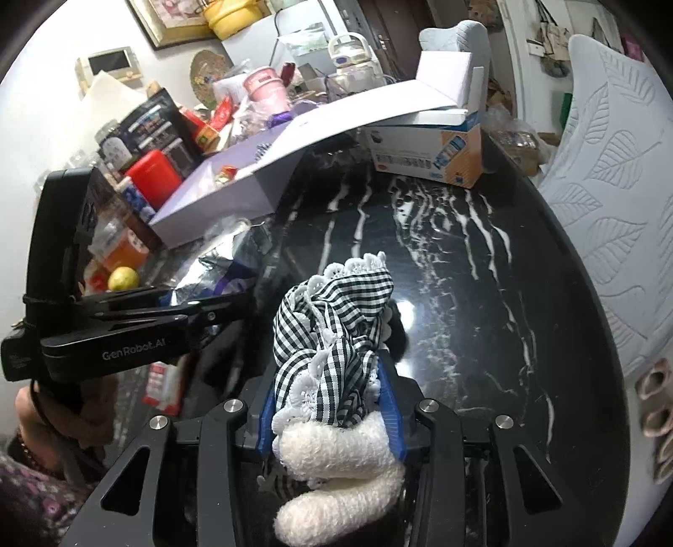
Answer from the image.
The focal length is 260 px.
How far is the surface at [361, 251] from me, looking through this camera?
Looks like 20.9 centimeters.
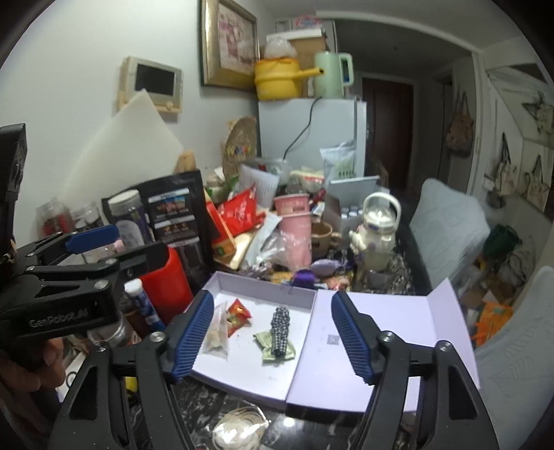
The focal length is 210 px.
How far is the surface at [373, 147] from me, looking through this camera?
Looks like 320.1 centimeters.
